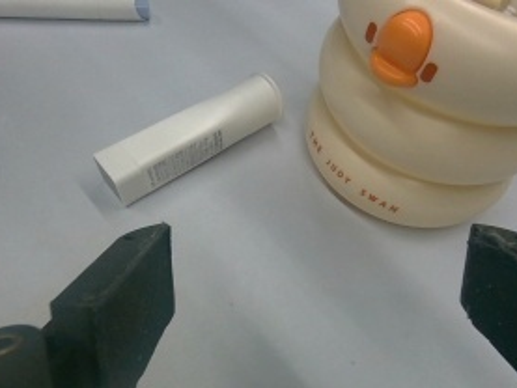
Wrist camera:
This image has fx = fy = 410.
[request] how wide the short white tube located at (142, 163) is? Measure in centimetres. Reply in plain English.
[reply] The real-world width of the short white tube located at (142, 163) is close to 2.4 centimetres.
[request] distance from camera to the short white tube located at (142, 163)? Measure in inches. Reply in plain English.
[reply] Along the camera's viewing axis, the short white tube located at (142, 163) is 6.5 inches out.
